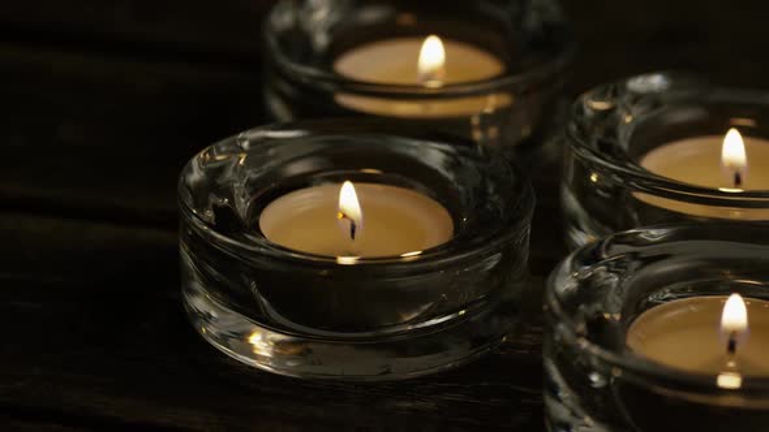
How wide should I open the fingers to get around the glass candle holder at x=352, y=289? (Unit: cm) About 6.6 cm
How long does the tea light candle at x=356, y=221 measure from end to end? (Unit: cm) About 4.0 cm
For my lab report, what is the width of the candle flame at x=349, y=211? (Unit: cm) About 0.5 cm
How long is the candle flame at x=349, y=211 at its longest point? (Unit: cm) About 1.2 cm
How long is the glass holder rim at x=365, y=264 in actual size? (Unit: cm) About 6.6 cm
